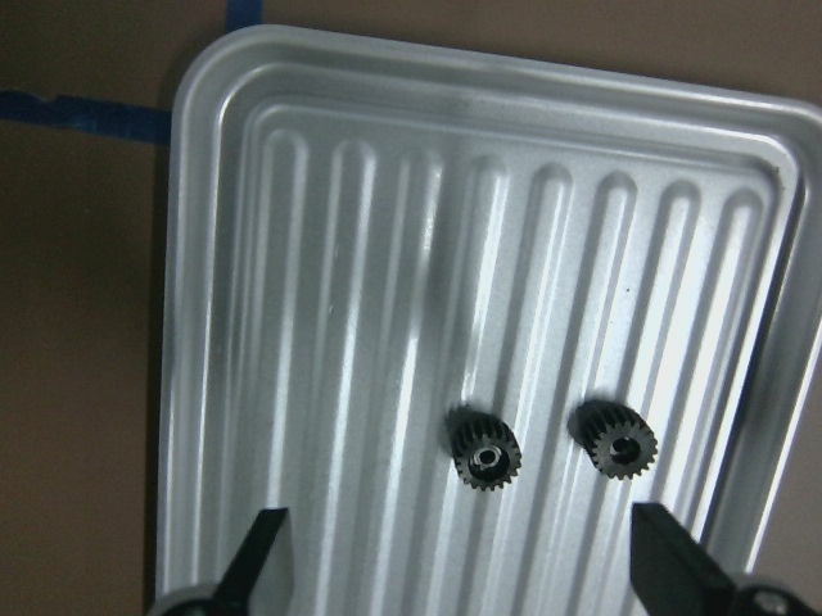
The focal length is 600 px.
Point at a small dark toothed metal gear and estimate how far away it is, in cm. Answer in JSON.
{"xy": [618, 439], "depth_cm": 19.6}
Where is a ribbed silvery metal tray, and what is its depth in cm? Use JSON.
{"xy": [415, 231], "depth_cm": 18.5}
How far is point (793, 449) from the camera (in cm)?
20.9
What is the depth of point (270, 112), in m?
0.175
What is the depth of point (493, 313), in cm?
19.2
